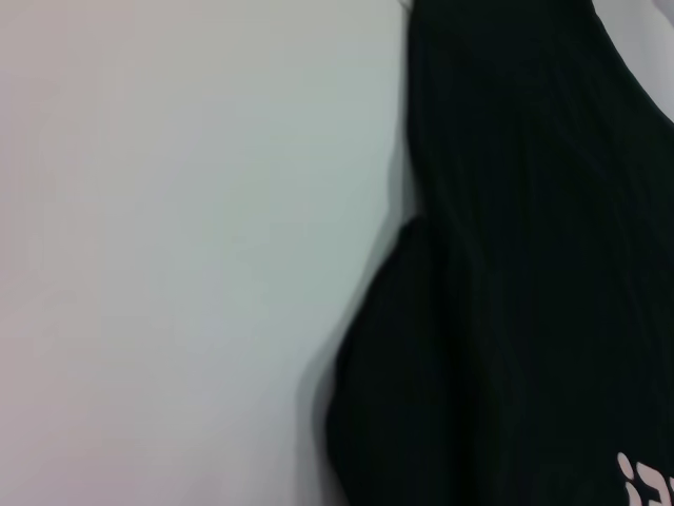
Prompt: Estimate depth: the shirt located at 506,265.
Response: ~32.1 cm

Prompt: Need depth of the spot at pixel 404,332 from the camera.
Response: ~24.7 cm

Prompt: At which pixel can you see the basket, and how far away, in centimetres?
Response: No basket in this image

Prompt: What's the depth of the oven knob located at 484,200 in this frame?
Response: No oven knob in view

